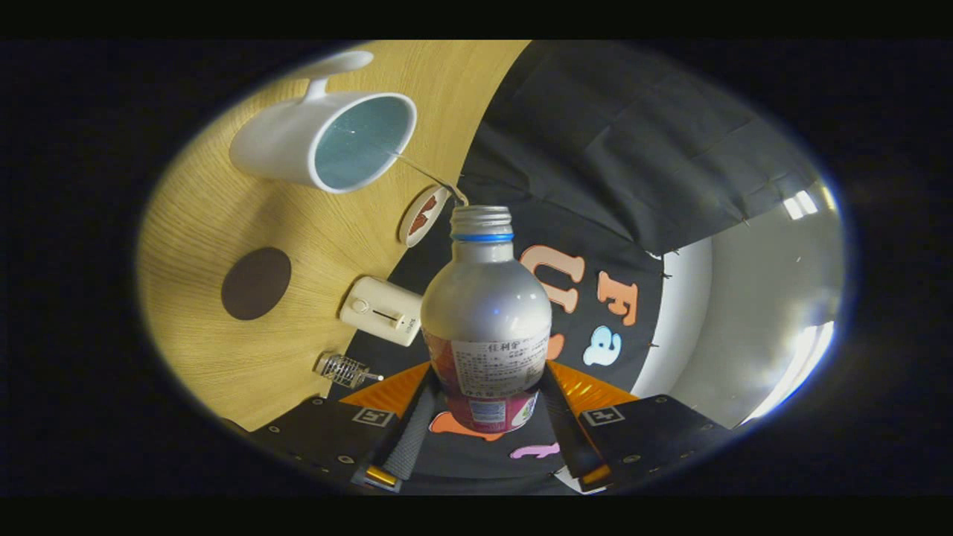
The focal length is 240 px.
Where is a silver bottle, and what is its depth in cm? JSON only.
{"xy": [485, 307], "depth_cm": 9.6}
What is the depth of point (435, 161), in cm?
49.4
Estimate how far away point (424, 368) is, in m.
0.13
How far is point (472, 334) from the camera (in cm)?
9.6
